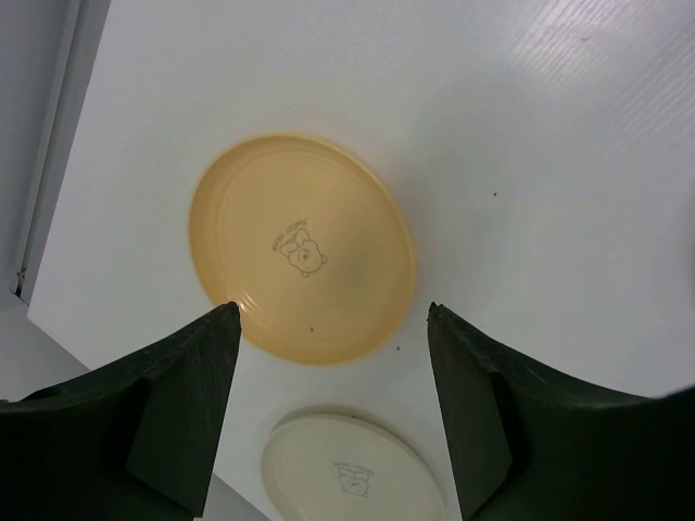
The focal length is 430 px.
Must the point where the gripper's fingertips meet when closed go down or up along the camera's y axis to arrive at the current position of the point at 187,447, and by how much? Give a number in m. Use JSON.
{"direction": "down", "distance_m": 0.027}

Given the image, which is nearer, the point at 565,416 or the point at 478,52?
the point at 565,416

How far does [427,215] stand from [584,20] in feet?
0.496

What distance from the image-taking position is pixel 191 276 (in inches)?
16.44

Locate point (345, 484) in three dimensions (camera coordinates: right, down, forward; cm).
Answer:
(-0.6, 23.9, 45.2)

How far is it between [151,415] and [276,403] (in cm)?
37.9

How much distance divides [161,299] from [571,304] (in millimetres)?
383

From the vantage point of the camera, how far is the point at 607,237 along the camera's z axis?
28.2 centimetres

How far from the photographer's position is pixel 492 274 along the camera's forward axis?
0.318m

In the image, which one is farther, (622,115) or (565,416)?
(622,115)

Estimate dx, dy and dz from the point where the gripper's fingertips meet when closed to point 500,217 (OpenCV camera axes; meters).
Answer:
(0.112, -0.049, 0.152)

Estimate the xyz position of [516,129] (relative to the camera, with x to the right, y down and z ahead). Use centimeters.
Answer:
(10.8, -8.6, 27.7)

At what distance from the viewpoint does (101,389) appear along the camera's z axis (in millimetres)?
76

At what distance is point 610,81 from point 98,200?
1.459 feet

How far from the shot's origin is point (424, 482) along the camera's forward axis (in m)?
0.416

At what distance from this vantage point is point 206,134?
13.94 inches

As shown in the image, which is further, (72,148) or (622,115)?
(72,148)

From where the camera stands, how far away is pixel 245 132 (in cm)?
34.2

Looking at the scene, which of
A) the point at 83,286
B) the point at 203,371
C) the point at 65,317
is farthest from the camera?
the point at 65,317

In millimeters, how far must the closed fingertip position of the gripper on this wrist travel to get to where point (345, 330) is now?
230

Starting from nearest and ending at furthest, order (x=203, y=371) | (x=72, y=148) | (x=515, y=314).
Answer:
(x=203, y=371)
(x=515, y=314)
(x=72, y=148)

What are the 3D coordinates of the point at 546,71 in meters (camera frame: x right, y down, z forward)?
(0.120, -0.117, 0.260)

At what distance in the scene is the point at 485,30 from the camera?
0.861ft

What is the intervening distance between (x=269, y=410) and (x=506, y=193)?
1.060 ft

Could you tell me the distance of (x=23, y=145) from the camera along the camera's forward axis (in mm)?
438

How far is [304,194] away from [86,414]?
0.289 metres

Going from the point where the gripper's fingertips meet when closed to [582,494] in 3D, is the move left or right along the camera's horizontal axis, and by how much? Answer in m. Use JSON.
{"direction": "right", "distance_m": 0.038}
